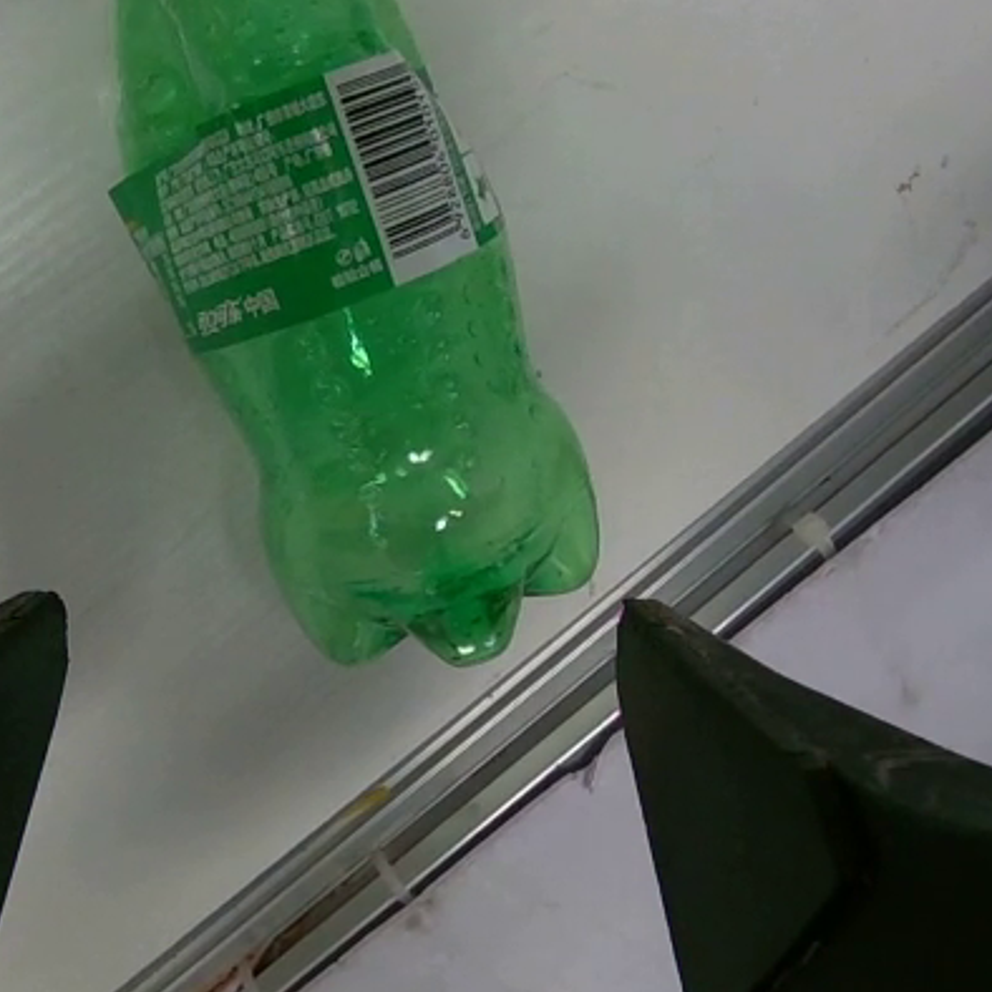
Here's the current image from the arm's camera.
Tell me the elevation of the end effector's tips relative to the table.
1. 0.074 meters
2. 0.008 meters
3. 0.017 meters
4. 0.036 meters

1

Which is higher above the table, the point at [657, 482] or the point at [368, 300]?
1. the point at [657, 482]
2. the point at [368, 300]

2

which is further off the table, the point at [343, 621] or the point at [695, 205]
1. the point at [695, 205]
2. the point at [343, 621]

2

